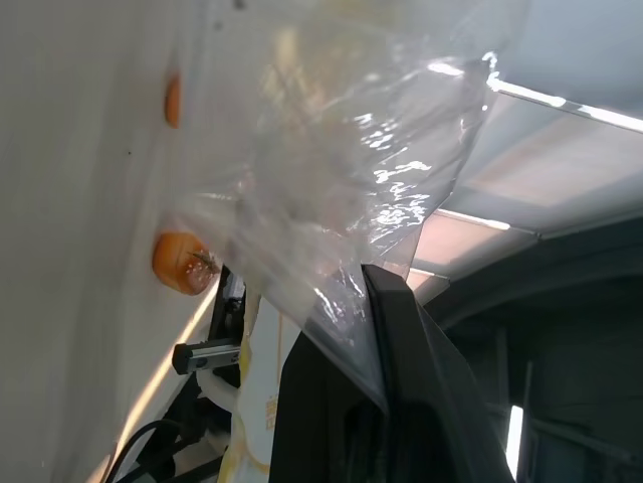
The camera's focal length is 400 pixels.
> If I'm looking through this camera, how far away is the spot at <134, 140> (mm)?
214
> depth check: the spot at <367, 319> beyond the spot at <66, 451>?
Nope.
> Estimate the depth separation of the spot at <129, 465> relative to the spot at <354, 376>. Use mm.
237
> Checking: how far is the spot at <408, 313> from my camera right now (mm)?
69
